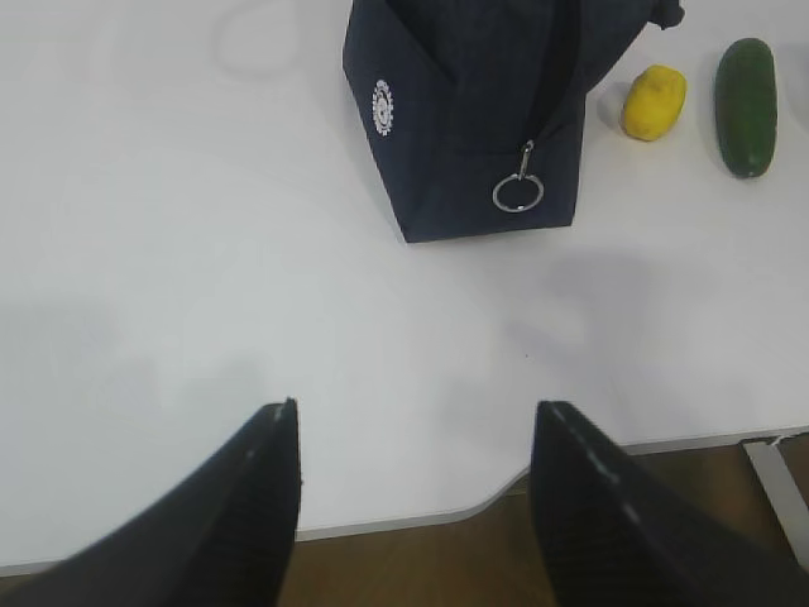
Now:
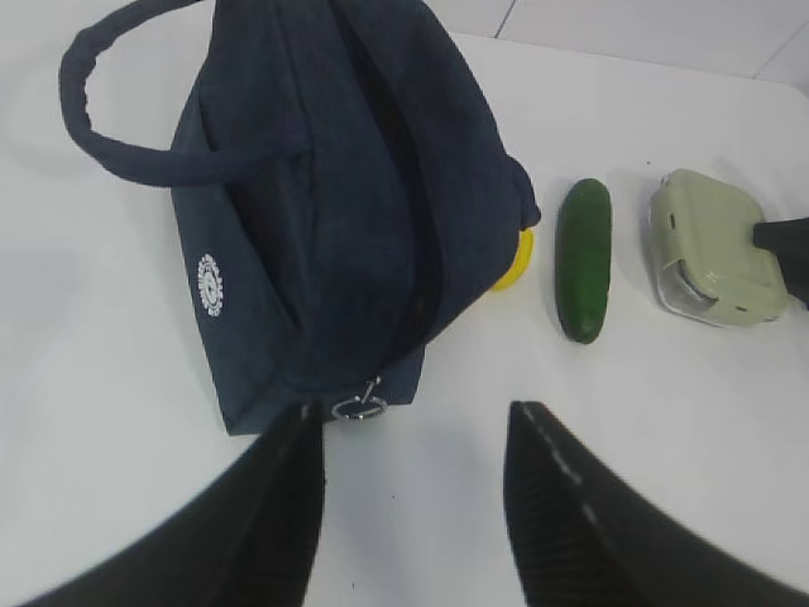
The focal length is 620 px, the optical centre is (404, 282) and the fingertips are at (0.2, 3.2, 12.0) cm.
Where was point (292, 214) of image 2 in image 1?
out of view
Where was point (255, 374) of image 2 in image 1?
[423, 158]
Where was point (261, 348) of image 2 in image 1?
[426, 128]
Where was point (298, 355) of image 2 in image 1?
[456, 107]
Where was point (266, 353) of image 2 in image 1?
[430, 129]
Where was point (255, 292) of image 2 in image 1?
[419, 78]
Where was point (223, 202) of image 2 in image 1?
[385, 10]
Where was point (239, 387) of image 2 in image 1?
[410, 184]
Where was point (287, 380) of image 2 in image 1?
[448, 141]
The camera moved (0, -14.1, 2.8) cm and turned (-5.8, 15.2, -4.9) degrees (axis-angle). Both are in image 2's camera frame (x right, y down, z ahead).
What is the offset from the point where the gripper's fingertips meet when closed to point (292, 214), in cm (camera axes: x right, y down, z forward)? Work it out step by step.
In image 1: out of view, so can't triangulate
Depth by eye ≈ 24.6 cm
Right of the camera = (x − centre x) × depth / focal length = (292 − 404) × 24.6 / 620 = -4.4 cm
Down from the camera = (y − centre y) × depth / focal length = (214 − 282) × 24.6 / 620 = -2.7 cm
From the fingertips = (right, down, depth) − fingertips = (-4.4, -2.7, 24.6) − (0.2, 3.2, 12.0) = (-4.6, -5.9, 12.6) cm
If I closed now, would that point be between the fingertips? no
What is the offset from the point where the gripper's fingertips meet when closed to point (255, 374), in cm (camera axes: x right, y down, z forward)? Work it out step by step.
In image 1: (423, 158)
Lens distortion: small
With the camera's turn undone = (423, 158) rotated by (5.8, -15.2, 4.9) degrees = (268, 82)
Shift in y = 82 − 374 = -292 px
Pixels from centre = 82 − 282 = -200 px
Depth = (focal length × move down − pixels from centre × move ahead) / shift = (620 × (-14.1) − (-200) × 2.8) / (-292) = (-8742 − (-560)) / (-292) = -8182 / (-292) = 28.0 cm
Right of the camera = (x − centre x) × depth / focal length = (255 − 404) × 28.0 / 620 = -6.7 cm
Down from the camera = (y − centre y) × depth / focal length = (374 − 282) × 28.0 / 620 = 4.2 cm
From the fingertips = (right, down, depth) − fingertips = (-6.7, 4.2, 28.0) − (0.2, 3.2, 12.0) = (-6.9, 1.0, 16.0) cm
If I closed now, would that point be between the fingertips? no
